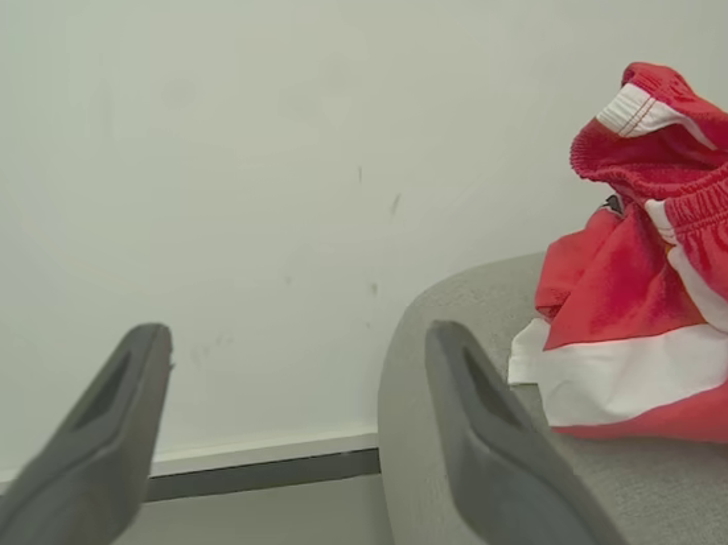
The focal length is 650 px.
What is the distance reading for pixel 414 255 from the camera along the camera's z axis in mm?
686

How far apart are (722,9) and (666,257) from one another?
41.9cm

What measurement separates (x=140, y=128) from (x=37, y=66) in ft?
0.343

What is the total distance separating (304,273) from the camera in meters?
0.683

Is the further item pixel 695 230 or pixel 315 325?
pixel 315 325

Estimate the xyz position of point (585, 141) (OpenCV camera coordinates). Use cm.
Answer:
(11.6, -6.8, 35.1)

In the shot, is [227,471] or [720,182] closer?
[720,182]

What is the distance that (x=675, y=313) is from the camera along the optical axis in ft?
1.027

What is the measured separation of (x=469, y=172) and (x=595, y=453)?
386 millimetres

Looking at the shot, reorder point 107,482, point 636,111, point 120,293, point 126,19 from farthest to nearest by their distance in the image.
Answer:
point 120,293
point 126,19
point 636,111
point 107,482

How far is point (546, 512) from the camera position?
0.244 ft

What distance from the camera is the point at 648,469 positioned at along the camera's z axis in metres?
0.305

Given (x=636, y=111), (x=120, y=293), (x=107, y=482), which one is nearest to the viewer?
(x=107, y=482)

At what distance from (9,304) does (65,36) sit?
0.285 meters

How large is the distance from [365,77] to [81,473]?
57.5 cm

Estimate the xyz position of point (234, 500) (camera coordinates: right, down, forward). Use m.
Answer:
(-0.160, 0.285, 0.772)

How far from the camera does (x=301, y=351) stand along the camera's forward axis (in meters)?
0.718

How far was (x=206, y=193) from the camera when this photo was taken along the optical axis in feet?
2.108

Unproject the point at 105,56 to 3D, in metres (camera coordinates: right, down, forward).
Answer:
(-0.236, -0.198, 0.587)

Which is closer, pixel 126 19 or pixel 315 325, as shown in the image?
pixel 126 19

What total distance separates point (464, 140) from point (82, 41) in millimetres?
366

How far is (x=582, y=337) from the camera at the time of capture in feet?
1.006

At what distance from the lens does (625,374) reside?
29.7 cm
